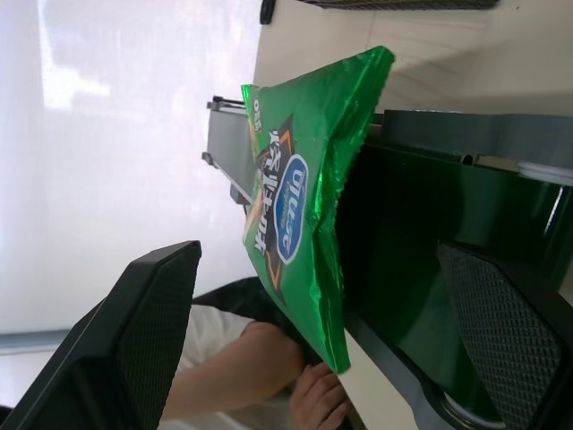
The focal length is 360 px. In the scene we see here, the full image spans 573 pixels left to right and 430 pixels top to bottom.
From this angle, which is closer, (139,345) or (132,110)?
(139,345)

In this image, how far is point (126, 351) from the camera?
2.36 inches

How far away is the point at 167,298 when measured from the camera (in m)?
0.077

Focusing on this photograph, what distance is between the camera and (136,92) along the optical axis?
0.801 meters

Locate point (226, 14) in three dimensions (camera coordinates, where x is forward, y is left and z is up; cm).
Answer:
(76.9, 13.2, 44.9)

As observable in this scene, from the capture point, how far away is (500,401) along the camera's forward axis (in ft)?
0.239

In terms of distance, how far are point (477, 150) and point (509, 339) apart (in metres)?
0.058

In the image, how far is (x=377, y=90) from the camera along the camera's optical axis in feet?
0.326

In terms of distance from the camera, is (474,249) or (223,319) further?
(223,319)

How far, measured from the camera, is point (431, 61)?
235mm

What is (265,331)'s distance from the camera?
63.6 centimetres

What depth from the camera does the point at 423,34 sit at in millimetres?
244

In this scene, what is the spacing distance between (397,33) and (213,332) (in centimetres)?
61.6

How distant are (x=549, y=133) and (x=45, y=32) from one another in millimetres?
932

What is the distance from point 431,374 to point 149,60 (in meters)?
0.851

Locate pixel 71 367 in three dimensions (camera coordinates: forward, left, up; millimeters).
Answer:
(56, 34, -24)

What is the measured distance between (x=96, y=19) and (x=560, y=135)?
89.1cm

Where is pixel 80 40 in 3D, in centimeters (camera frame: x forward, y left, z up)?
(74.2, 44.0, 38.0)

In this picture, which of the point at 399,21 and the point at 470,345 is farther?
the point at 399,21

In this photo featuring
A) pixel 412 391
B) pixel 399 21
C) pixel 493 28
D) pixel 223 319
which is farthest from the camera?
pixel 223 319

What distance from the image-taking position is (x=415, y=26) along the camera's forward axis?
251 millimetres

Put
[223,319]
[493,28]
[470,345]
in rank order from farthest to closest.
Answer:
[223,319] → [493,28] → [470,345]

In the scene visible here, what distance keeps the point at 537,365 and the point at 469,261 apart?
1.08 inches
